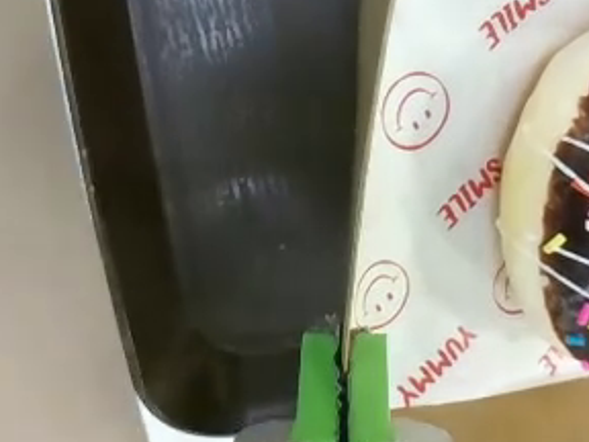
- sensor-to-spot at pixel (275, 205) distance: 26 cm
- the spot at pixel (416, 226) distance to camera: 16 cm
- the spot at pixel (84, 348) camera depth: 49 cm
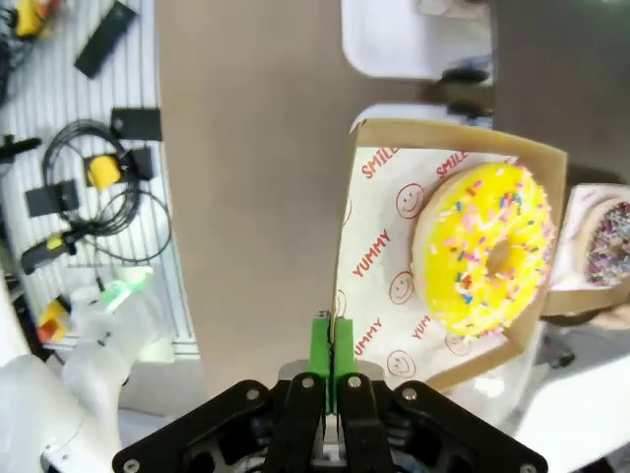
- sensor-to-yellow donut at (489, 248) distance: 14 cm
- the cardboard tray at (394, 295) distance to camera: 16 cm
- the spot at pixel (231, 330) camera depth: 56 cm
